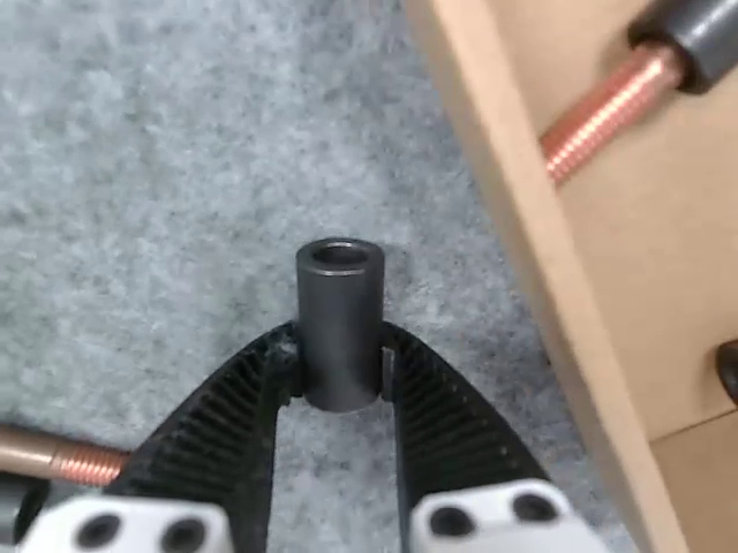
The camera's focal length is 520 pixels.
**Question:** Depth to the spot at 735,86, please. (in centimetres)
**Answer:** ~10.5cm

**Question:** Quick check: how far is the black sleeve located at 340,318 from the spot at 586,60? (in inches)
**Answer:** ~2.7in

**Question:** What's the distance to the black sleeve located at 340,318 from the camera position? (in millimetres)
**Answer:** ~105mm

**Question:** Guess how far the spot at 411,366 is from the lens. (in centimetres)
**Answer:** ~11.3cm

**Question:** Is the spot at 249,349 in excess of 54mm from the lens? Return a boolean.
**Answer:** true

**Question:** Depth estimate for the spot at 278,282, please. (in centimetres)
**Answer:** ~11.8cm

